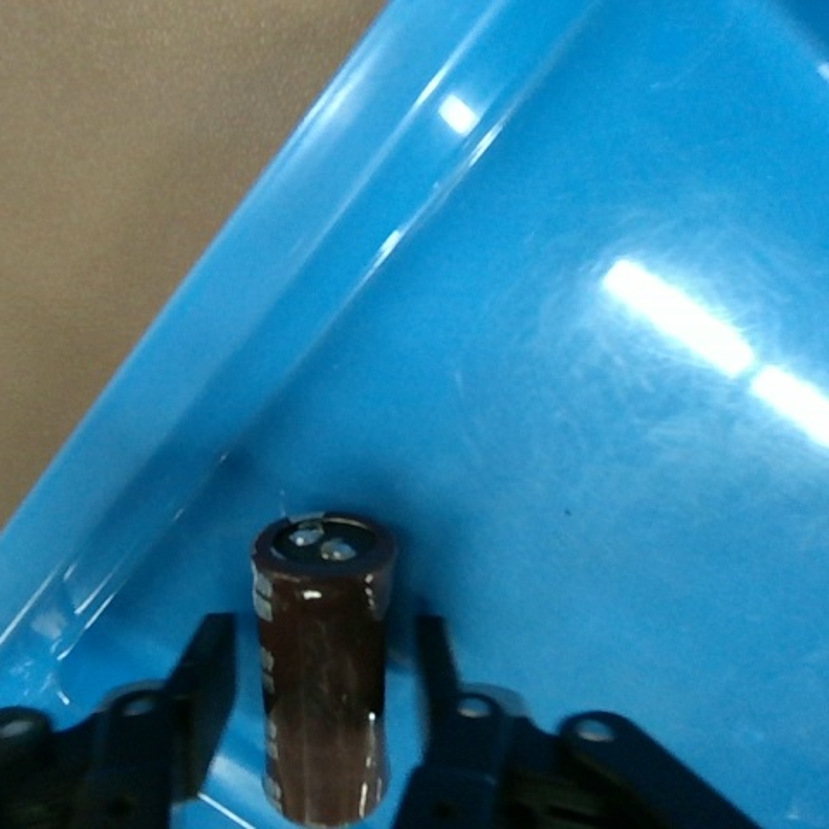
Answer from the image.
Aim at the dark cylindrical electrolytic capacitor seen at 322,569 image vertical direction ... up
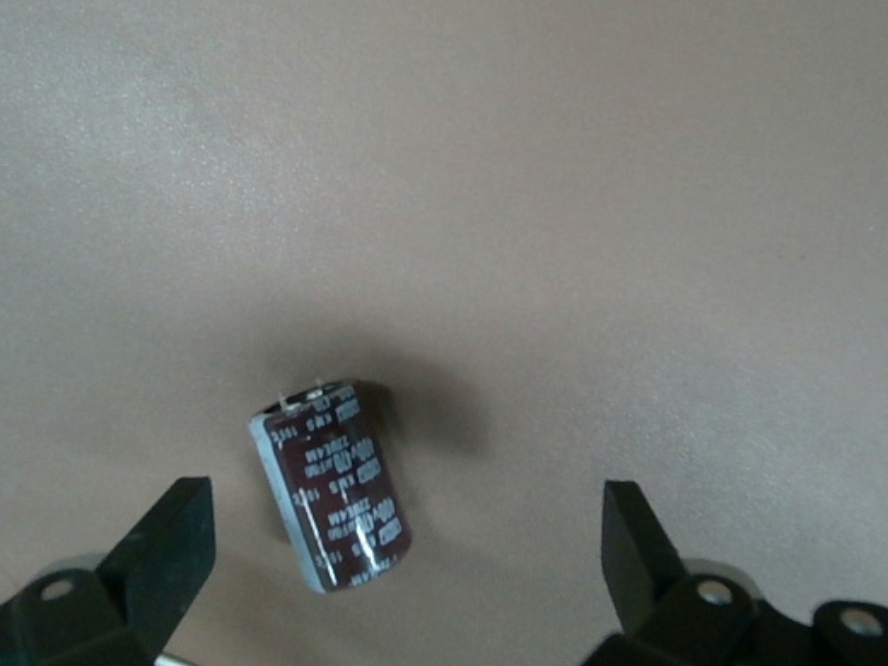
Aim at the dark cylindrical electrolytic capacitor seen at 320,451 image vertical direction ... up
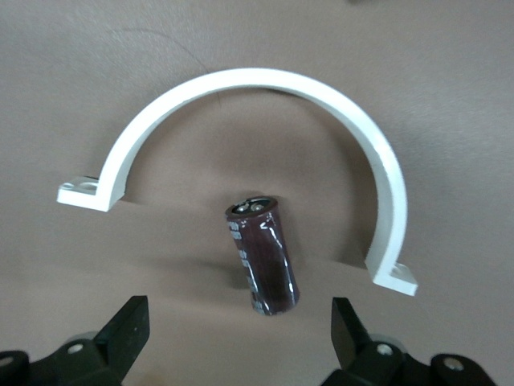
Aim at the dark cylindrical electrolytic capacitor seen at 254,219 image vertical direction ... up
